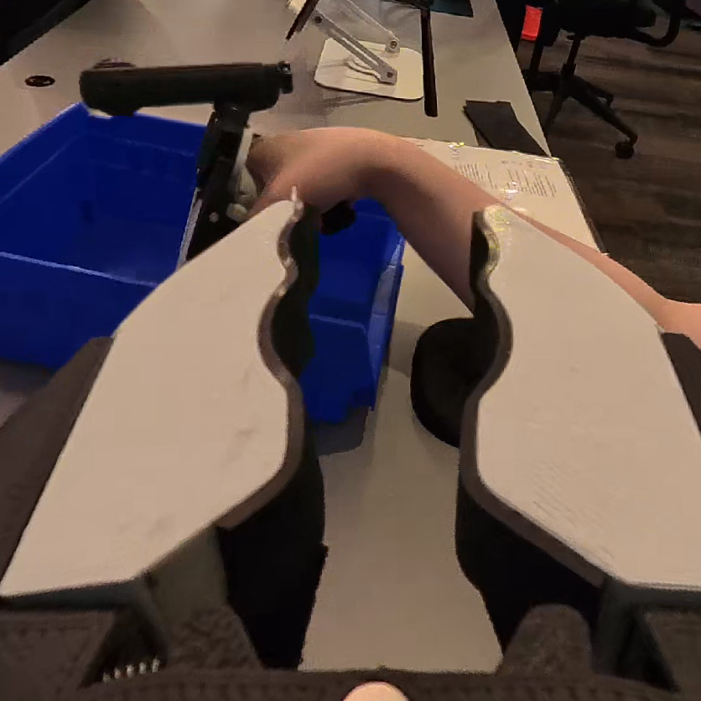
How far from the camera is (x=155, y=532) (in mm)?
73

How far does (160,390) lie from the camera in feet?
0.288

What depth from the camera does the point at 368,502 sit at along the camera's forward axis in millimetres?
435

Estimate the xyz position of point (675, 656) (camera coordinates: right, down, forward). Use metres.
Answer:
(0.028, 0.025, 0.060)

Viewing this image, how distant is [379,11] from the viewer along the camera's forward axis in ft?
4.191

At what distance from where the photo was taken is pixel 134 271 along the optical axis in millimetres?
564

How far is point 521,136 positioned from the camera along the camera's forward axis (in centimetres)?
91.5

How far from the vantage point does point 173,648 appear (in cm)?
7.1

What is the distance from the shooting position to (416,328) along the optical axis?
0.560 meters

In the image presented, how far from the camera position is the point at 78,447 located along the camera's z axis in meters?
0.082

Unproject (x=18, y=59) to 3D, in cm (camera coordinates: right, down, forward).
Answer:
(-45.1, -41.1, 91.4)
